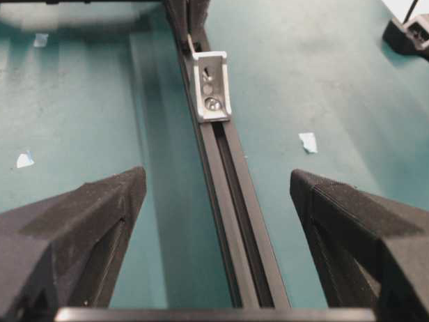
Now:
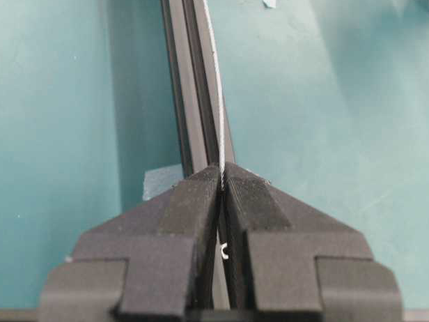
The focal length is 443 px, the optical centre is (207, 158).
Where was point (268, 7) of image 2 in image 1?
[310, 152]
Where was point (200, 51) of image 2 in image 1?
[246, 216]
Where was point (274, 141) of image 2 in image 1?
hidden
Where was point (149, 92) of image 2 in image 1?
[198, 259]
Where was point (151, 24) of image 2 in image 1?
[194, 187]
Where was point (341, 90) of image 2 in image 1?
hidden
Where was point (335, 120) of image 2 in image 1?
hidden
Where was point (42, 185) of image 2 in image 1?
out of view
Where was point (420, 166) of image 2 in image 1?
out of view
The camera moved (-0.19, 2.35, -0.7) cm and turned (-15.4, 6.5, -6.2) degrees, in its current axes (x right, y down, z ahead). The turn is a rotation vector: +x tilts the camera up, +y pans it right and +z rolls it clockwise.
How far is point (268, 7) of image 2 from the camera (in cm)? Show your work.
Match in image 1: (310, 152)
Lens distortion: small
Corrected for the turn = (310, 152) rotated by (15.4, -6.5, 6.2) degrees = (267, 40)
Parallax in y = 40 - 7 = 33 px
Pixels from centre = 40 - 158 = -118 px
Depth = (focal length * move down - pixels from centre * move ahead) / parallax = (443 * 2.35 - (-118) * (-0.7)) / 33 = (1041.05 - 82.6) / 33 = 958.45 / 33 = 29.0 cm
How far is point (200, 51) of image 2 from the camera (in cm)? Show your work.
Match in image 1: (246, 216)
Lens distortion: small
Corrected for the turn = (246, 216) rotated by (15.4, -6.5, 6.2) degrees = (195, 97)
Parallax in y = 97 - 51 = 46 px
Pixels from centre = 97 - 158 = -61 px
Depth = (focal length * move down - pixels from centre * move ahead) / parallax = (443 * 2.35 - (-61) * (-0.7)) / 46 = (1041.05 - 42.7) / 46 = 998.35 / 46 = 21.7 cm
